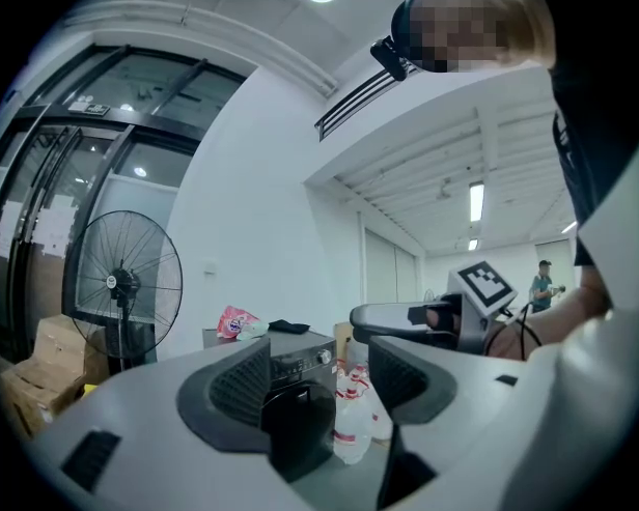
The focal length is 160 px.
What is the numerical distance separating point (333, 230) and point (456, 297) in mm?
2036

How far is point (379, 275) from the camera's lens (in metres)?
3.048

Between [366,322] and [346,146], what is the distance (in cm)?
175.5

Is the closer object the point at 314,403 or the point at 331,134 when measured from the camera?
the point at 314,403

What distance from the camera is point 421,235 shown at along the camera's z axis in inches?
151.30

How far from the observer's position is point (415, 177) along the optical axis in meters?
1.997

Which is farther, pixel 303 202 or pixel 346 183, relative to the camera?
pixel 346 183

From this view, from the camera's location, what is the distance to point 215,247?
112.3cm

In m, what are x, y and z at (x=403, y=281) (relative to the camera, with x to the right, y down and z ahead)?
(2.260, 0.695, 3.890)

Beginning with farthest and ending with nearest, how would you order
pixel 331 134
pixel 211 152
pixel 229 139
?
pixel 331 134, pixel 229 139, pixel 211 152

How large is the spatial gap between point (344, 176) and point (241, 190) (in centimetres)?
152.8

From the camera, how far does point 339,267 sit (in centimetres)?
208.8

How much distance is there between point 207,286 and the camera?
103.6 centimetres

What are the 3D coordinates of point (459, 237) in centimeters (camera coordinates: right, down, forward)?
(405.5, -53.8, 363.9)

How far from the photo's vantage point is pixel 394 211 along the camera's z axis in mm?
2966

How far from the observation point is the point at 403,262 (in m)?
4.067

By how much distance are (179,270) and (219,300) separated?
1.549ft

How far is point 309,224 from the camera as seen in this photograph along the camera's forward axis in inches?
72.92

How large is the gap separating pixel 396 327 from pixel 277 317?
1.415 meters

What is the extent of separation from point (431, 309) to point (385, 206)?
10.176 feet

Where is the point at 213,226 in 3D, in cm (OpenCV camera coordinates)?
(-87.4, -24.4, 113.0)

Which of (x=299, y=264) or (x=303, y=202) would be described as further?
(x=303, y=202)

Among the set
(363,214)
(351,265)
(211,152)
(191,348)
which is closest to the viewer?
(191,348)
